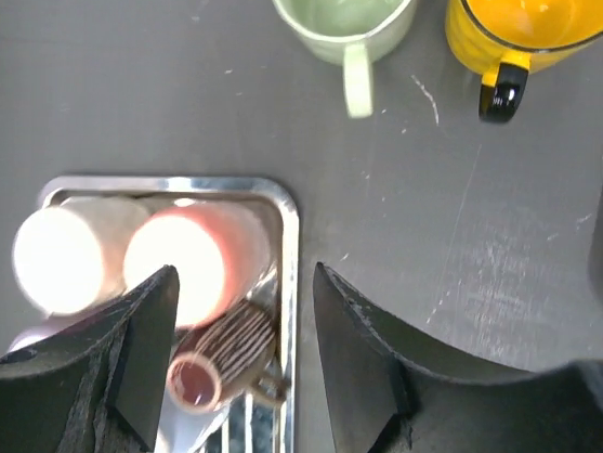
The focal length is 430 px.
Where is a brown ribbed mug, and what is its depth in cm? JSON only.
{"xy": [221, 360], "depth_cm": 29.0}
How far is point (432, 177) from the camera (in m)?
0.32
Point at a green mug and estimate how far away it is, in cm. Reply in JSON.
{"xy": [349, 4], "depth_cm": 32.2}
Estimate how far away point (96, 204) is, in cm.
34.1
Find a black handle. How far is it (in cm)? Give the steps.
Pixel: (500, 100)
Edges: (491, 122), (510, 64)
Size in pixels = sqrt((510 - 491)**2 + (122 - 64)**2) = 61 px
Actual size ~ 3.2 cm
Depth = focal length * actual size / size in pixels = 430 * 3.2 / 61 = 22.6 cm
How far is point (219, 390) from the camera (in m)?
0.29
